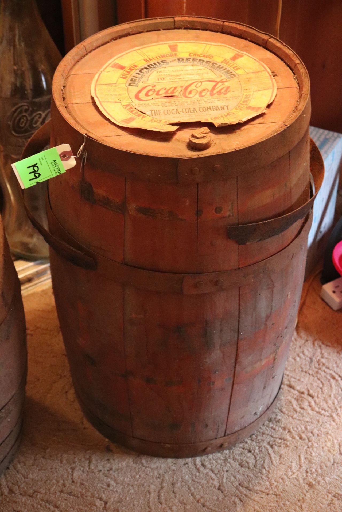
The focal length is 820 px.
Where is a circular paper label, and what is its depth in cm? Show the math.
Location: (182, 85)
Edge pixels: (91, 88), (274, 82)
Size in pixels = sqrt((274 - 91)**2 + (88 - 82)**2) = 183 px
True size ~ 26.4 cm
Depth = focal length * true size / size in pixels = 820 * 26.4 / 183 = 118.3 cm
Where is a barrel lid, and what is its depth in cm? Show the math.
Location: (178, 139)
Edge pixels: (55, 84), (307, 90)
Size in pixels = sqrt((307 - 55)**2 + (90 - 84)**2) = 252 px
True size ~ 36.3 cm
Depth = focal length * true size / size in pixels = 820 * 36.3 / 252 = 118.1 cm
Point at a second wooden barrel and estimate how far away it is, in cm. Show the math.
Location: (178, 237)
Edge pixels: (175, 455), (181, 16)
Size in pixels = sqrt((181 - 175)**2 + (455 - 16)**2) = 439 px
True size ~ 62.5 cm
Depth = focal length * true size / size in pixels = 820 * 62.5 / 439 = 116.7 cm
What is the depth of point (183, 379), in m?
1.237
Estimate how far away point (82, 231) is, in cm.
114.4
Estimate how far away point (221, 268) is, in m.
1.123
